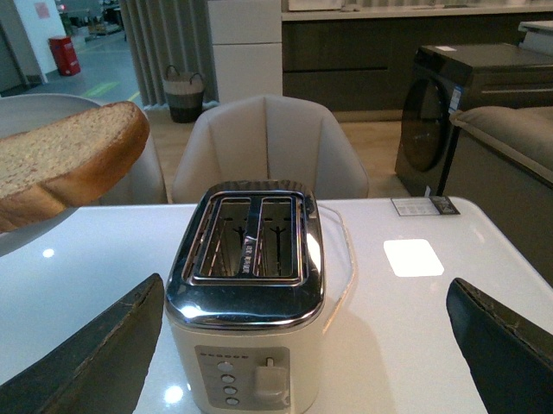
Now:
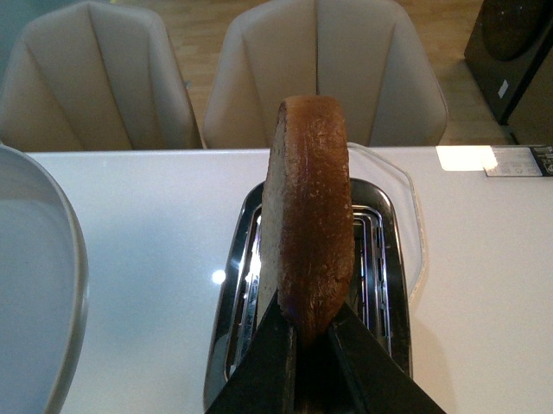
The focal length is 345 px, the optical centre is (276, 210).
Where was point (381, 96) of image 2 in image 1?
[317, 169]
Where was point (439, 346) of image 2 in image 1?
[369, 329]
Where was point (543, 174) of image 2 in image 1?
[440, 213]
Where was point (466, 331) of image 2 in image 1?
[390, 317]
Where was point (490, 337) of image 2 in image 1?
[410, 320]
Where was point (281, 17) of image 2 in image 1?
[238, 112]
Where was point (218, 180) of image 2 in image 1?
[182, 224]
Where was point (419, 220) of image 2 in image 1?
[349, 244]
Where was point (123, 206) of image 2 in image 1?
[94, 243]
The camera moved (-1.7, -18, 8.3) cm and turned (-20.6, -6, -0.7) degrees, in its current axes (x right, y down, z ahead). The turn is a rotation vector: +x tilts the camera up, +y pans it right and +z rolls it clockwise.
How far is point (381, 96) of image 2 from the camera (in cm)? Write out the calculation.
Same point in image 1: (317, 169)
Lens distortion: small
Corrected for the turn = (317, 169) rotated by (20.6, 6, 0.7) degrees = (363, 30)
Disparity in y = 30 - 96 = -66 px
Pixels from centre = 30 - 210 = -180 px
Depth = (focal length * move down - pixels from centre * move ahead) / disparity = (345 * (-18) - (-180) * 8.3) / (-66) = (-6210 - (-1494)) / (-66) = -4716 / (-66) = 71.5 cm
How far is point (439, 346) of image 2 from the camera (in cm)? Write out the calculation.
Same point in image 1: (369, 329)
Lens distortion: small
Corrected for the turn = (369, 329) rotated by (20.6, 6, 0.7) degrees = (402, 203)
Disparity in y = 203 - 346 = -143 px
Pixels from centre = 203 - 210 = -7 px
Depth = (focal length * move down - pixels from centre * move ahead) / disparity = (345 * (-18) - (-7) * 8.3) / (-143) = (-6210 - (-58.1)) / (-143) = -6151.9 / (-143) = 43.0 cm
